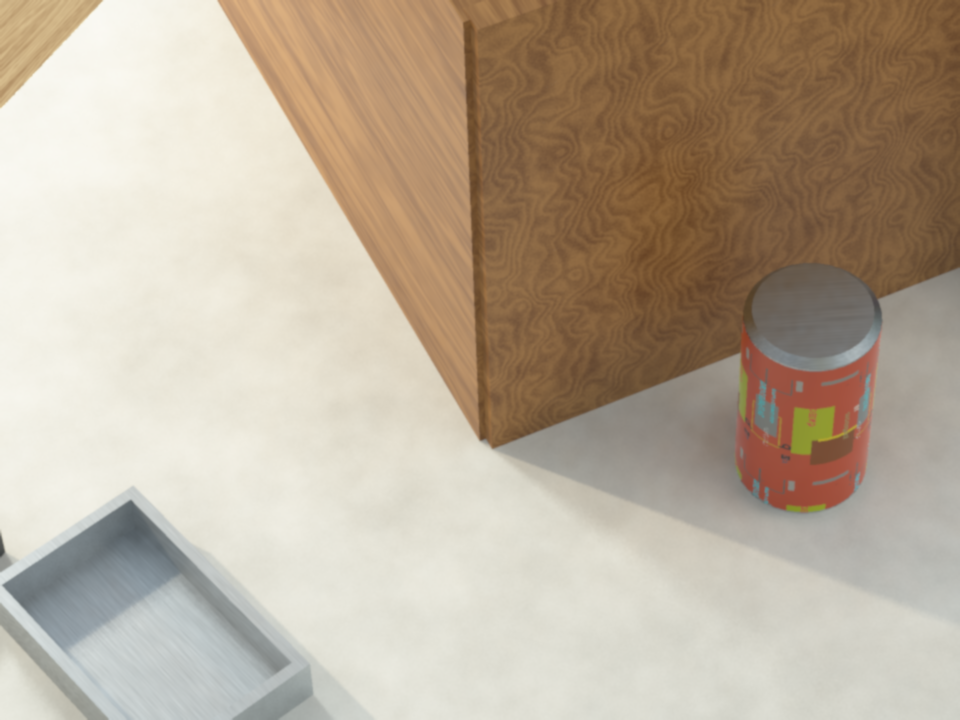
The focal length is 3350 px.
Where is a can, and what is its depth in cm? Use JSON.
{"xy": [806, 386], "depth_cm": 158.2}
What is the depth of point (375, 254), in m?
1.764
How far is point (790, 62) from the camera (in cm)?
157.3
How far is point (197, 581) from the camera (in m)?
1.634
